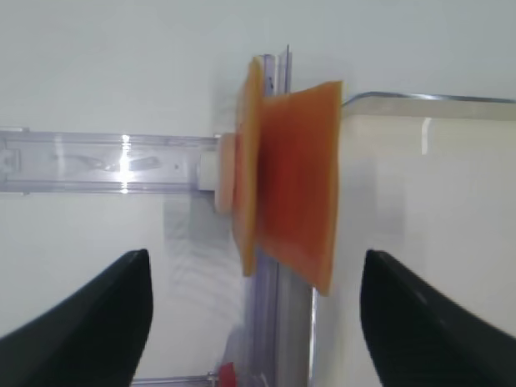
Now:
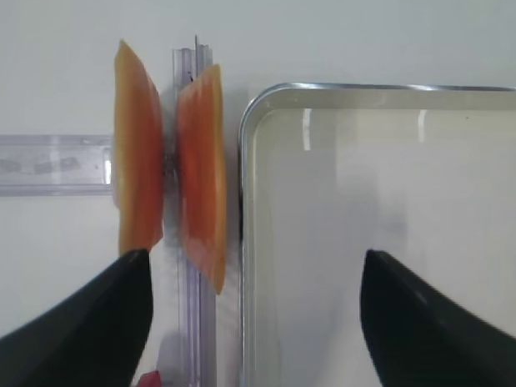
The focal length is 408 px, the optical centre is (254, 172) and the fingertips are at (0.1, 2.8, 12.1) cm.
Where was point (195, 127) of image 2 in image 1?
[298, 135]
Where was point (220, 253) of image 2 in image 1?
[328, 258]
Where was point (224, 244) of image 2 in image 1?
[332, 249]
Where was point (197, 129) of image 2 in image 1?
[304, 138]
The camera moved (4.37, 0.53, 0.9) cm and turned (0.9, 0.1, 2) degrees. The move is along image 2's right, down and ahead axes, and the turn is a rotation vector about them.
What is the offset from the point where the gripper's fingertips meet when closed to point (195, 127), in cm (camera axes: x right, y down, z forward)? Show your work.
Match in image 1: (298, 135)
Lens distortion: small
Corrected for the turn = (298, 135) rotated by (-0.9, -0.1, -2) degrees = (296, 140)
Disparity in x = 296 - 195 = 101 px
Pixels from centre = 296 - 254 = 42 px
Depth = (focal length * move right - pixels from centre * move ahead) / disparity = (408 * 4.37 - 42 * 0.9) / 101 = (1782.96 - 37.8) / 101 = 1745.16 / 101 = 17.3 cm
Right of the camera = (x - centre x) * depth / focal length = (195 - 254) * 17.3 / 408 = -2.5 cm
Down from the camera = (y - centre y) * depth / focal length = (127 - 172) * 17.3 / 408 = -1.9 cm
From the fingertips = (right, down, depth) - fingertips = (-2.5, -1.9, 17.3) - (0.1, 2.8, 12.1) = (-2.6, -4.7, 5.2) cm
Between the fingers? no
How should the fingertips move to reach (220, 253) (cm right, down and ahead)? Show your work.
Match in image 1: (328, 258)
Lens distortion: small
Corrected for the turn = (328, 258) rotated by (-0.9, -0.1, -2) degrees = (331, 262)
Disparity in x = 331 - 220 = 111 px
Pixels from centre = 331 - 254 = 77 px
Depth = (focal length * move right - pixels from centre * move ahead) / disparity = (408 * 4.37 - 77 * 0.9) / 111 = (1782.96 - 69.3) / 111 = 1713.66 / 111 = 15.4 cm
Right of the camera = (x - centre x) * depth / focal length = (220 - 254) * 15.4 / 408 = -1.3 cm
Down from the camera = (y - centre y) * depth / focal length = (253 - 172) * 15.4 / 408 = 3.1 cm
From the fingertips = (right, down, depth) - fingertips = (-1.3, 3.1, 15.4) - (0.1, 2.8, 12.1) = (-1.4, 0.3, 3.3) cm
Between the fingers? no
